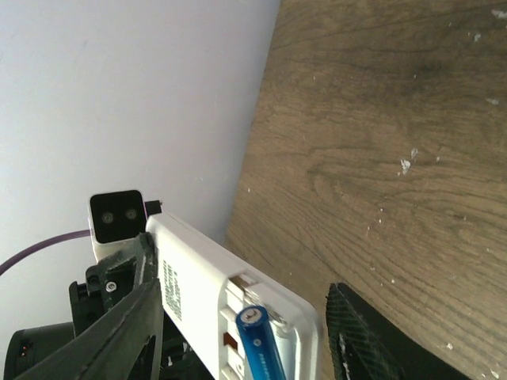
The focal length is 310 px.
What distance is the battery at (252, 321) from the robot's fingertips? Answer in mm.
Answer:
Around 6 mm, I'd say.
